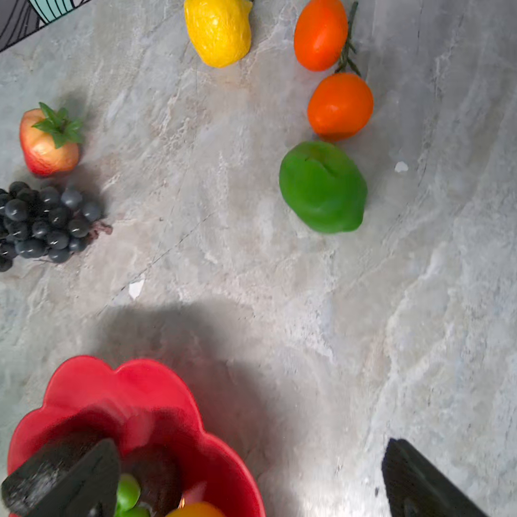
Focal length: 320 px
[request] Suppose the image were accidentally flipped top-to-bottom. On which side of centre would the red scalloped fruit bowl at pixel (x=135, y=403) then be, left or right?
[reply] left
[request] If you stood in front of the camera, facing it, which way, right or left, would you turn your head to look straight at the red scalloped fruit bowl at pixel (x=135, y=403)?
[reply] right
